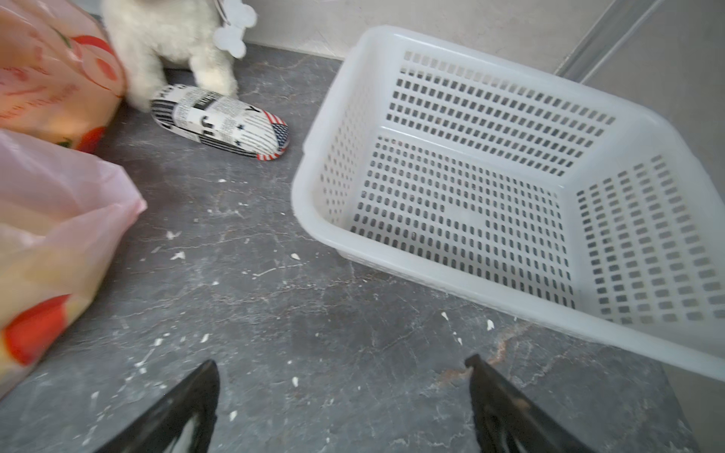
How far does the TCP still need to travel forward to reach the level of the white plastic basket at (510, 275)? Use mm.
around 165mm
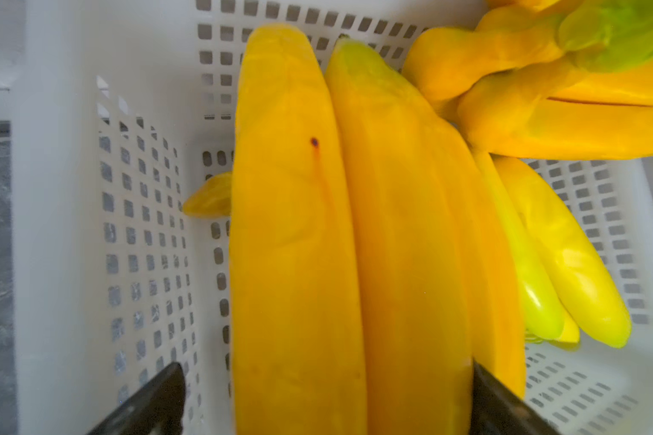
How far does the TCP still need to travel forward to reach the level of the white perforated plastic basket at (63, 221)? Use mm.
around 11mm
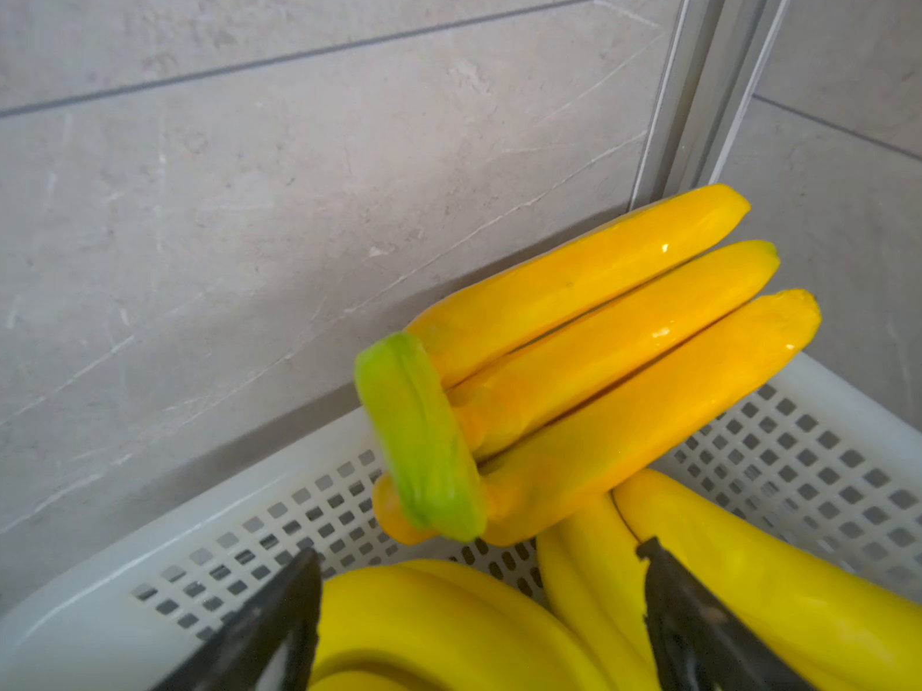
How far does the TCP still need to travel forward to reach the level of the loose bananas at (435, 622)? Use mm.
around 24mm
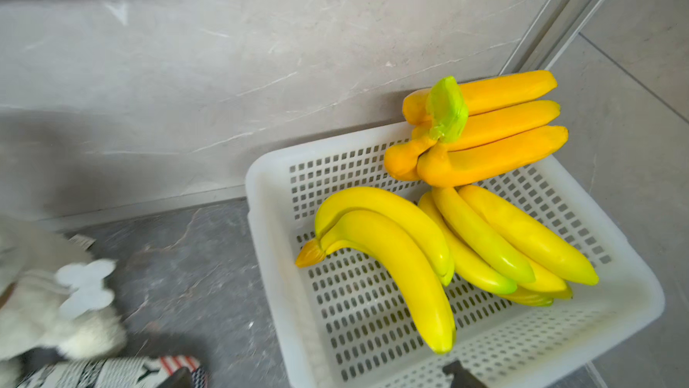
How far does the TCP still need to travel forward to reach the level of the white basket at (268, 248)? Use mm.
around 128mm
